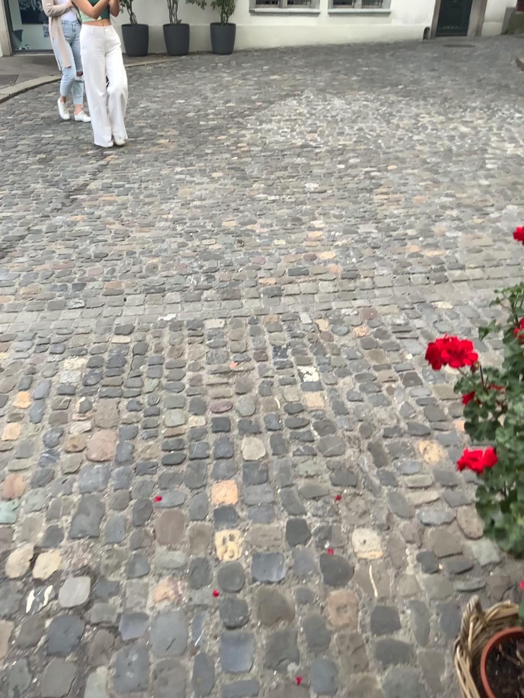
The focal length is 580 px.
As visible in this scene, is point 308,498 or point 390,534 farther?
point 308,498

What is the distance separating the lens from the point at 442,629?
1528mm

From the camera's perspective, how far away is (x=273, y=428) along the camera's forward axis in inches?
88.7

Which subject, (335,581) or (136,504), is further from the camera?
(136,504)

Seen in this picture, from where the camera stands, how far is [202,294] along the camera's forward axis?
324cm

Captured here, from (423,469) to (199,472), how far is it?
0.79 m

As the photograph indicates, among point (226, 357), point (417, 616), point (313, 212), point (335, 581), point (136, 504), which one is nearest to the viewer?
point (417, 616)

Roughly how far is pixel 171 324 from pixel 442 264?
1.67 metres

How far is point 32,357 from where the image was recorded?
2.73m

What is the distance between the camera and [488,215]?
13.4 ft

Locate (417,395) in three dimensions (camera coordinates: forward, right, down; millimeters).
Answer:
(2424, 656, 226)

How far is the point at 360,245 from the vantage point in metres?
3.73

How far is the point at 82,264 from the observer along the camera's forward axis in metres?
3.61

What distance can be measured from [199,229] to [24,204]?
1538mm

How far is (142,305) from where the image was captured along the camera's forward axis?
3.15m

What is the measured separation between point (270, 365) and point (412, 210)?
2.21 m

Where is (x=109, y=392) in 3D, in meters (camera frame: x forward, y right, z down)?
(2.48, -0.65, 0.22)

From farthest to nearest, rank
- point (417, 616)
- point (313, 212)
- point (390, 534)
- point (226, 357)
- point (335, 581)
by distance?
point (313, 212)
point (226, 357)
point (390, 534)
point (335, 581)
point (417, 616)

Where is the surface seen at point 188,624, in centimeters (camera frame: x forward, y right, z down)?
(155, -19, 76)

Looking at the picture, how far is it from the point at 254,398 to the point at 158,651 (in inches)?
43.9

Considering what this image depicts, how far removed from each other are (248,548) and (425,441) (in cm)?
81

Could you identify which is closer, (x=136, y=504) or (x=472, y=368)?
(x=472, y=368)

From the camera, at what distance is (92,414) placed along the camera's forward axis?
7.70 ft
